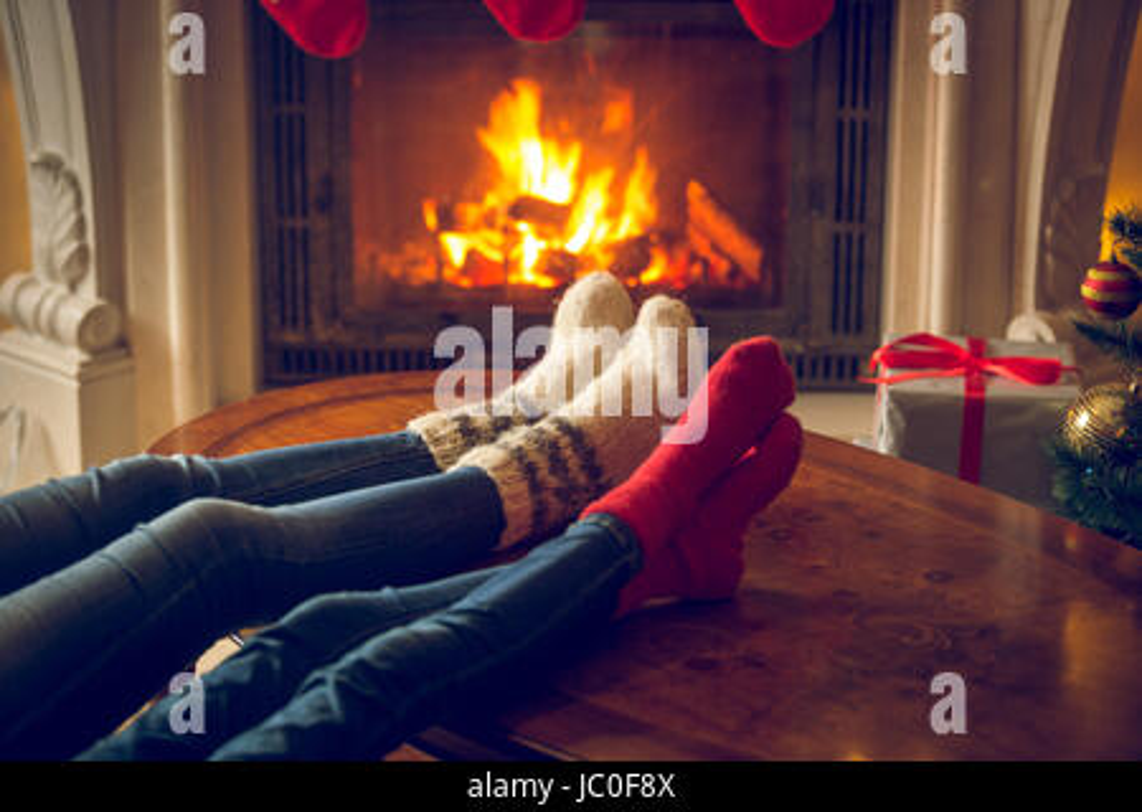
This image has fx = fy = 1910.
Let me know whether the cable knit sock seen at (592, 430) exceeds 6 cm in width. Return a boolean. true
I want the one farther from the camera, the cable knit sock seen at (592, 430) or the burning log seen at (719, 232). The burning log, by depth.
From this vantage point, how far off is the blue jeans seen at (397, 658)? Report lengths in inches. The depth is 60.1 in.
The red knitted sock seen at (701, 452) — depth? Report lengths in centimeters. 178.5 cm or so.
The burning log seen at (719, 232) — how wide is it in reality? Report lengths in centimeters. About 9.0 cm.
